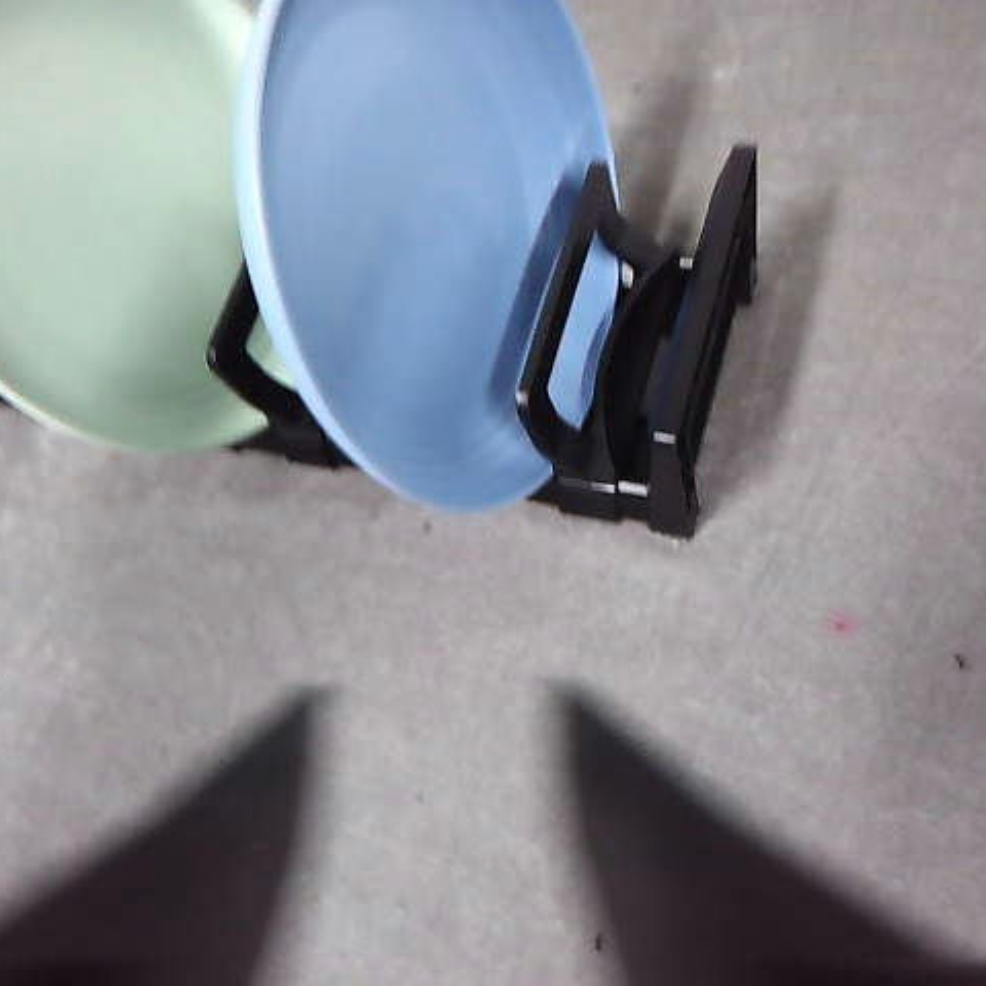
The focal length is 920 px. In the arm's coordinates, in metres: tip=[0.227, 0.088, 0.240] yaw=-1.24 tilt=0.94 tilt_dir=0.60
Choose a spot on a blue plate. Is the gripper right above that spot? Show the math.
Blue plate: pixel (418, 229)
Going straight down, the gripper lands at: (656, 897)
Error right in the image ≈ -0.043 m
Error up in the image ≈ 0.199 m
Image right, in the arm's axes = (cos(yaw), sin(yaw)) = (cos(-1.24), sin(-1.24)) = (0.325, -0.946)
Image up, in the arm's axes = (-sin(yaw), cos(yaw)) = (0.946, 0.325)
Move = error right × image right + error up × image up = -0.043 × (0.325, -0.946) + 0.199 × (0.946, 0.325) = (0.174, 0.105) m
New position = tip + move = (0.227, 0.088) + (0.174, 0.105) = (0.401, 0.193) m
Distance to move = √(0.174² + 0.105²) = 0.203 m
Lined up (within 0.02 m)? 0.203 ≥ 0.02, so no
